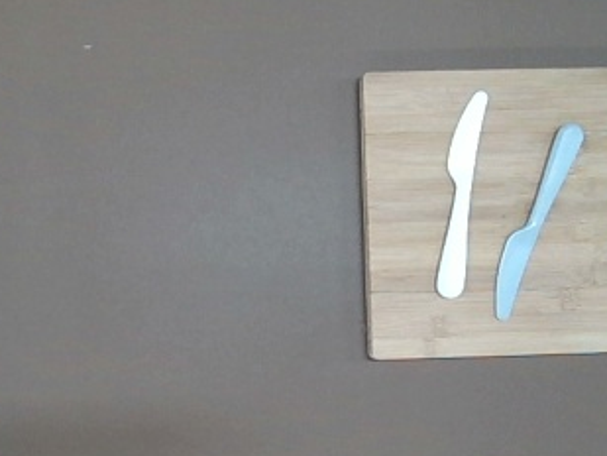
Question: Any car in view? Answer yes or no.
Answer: no

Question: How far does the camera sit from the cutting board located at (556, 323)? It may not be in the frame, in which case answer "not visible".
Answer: The image puts the cutting board located at (556, 323) at a depth of 25.6 inches.

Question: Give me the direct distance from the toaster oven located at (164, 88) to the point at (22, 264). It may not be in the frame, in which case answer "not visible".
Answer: not visible

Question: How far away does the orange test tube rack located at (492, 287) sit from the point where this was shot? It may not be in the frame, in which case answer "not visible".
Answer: not visible

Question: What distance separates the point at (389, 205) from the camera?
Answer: The z-distance from the camera to the point at (389, 205) is 25.3 inches.

